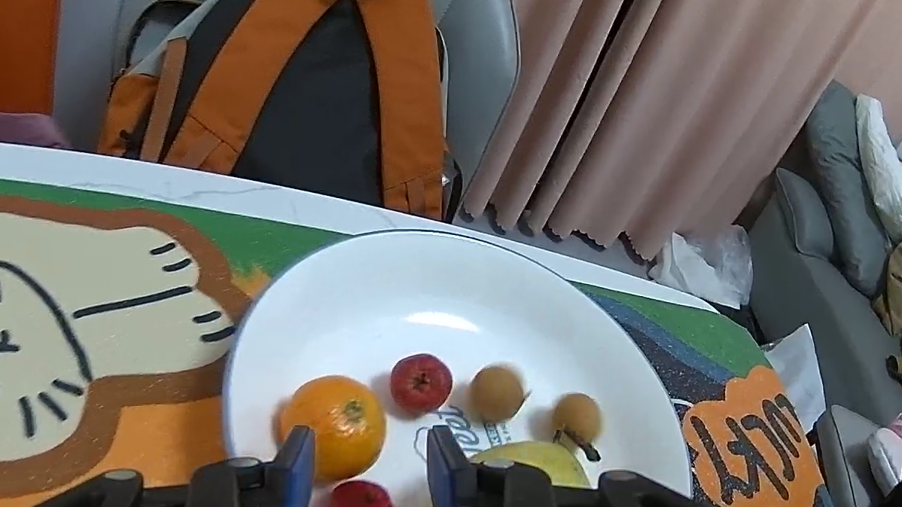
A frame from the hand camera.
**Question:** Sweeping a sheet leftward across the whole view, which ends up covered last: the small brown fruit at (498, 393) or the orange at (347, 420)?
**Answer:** the orange

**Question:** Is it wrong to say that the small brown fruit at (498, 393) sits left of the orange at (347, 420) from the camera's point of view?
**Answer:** yes

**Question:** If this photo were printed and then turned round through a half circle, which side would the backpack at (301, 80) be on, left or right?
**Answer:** right

